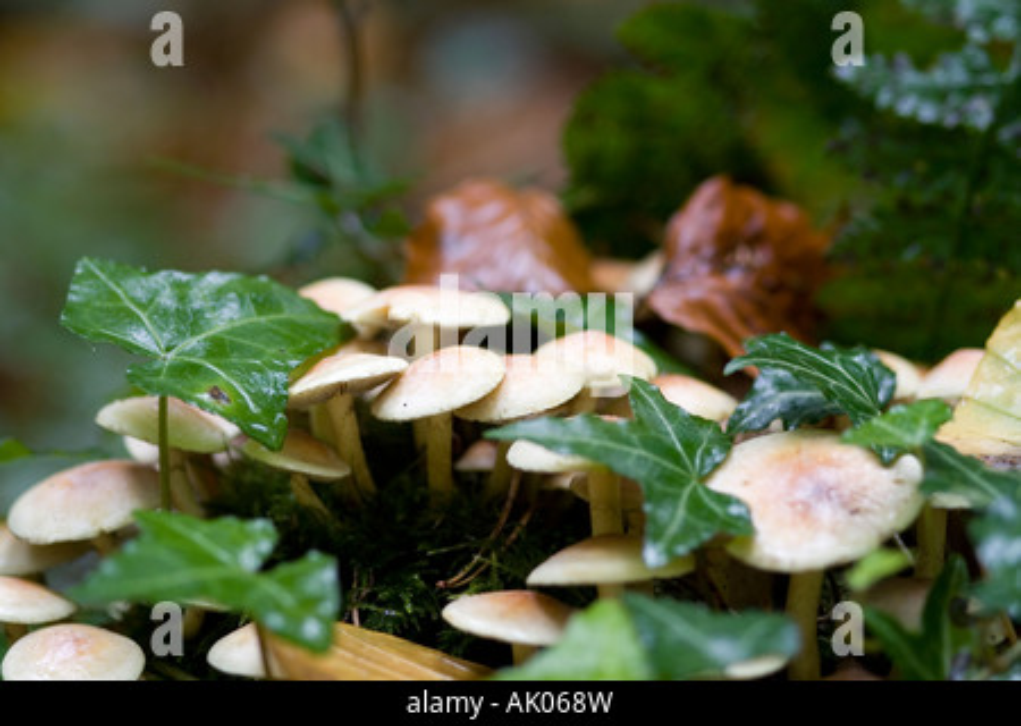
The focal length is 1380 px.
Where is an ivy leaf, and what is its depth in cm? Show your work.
Position in the image: (659, 643)
Endpoints: (500, 672), (797, 631)
Size in pixels = √((797 - 500)² + (672 - 631)²) = 300 px
Physical size ≈ 5.5 cm
Depth = focal length × physical size / size in pixels = 1380 × 5.5 / 300 = 25.3 cm
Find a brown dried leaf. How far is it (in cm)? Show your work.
Position in the image: (366, 659)
Endpoints: (268, 654), (491, 672)
Size in pixels = √((491 - 268)² + (672 - 654)²) = 224 px
Physical size ≈ 4.7 cm
Depth = focal length × physical size / size in pixels = 1380 × 4.7 / 224 = 29.0 cm
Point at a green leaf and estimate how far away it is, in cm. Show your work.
Position in the image: (205, 336)
Endpoints: (69, 293), (300, 364)
Size in pixels = √((300 - 69)² + (364 - 293)²) = 242 px
Physical size ≈ 5.8 cm
Depth = focal length × physical size / size in pixels = 1380 × 5.8 / 242 = 33.1 cm
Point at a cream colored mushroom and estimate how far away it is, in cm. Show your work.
Position in the image: (815, 513)
Endpoints: (790, 674), (833, 434)
Size in pixels = √((833 - 790)² + (674 - 434)²) = 244 px
Physical size ≈ 4.9 cm
Depth = focal length × physical size / size in pixels = 1380 × 4.9 / 244 = 27.7 cm
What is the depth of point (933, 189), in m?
0.432
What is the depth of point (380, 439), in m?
0.390
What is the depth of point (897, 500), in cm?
27.4
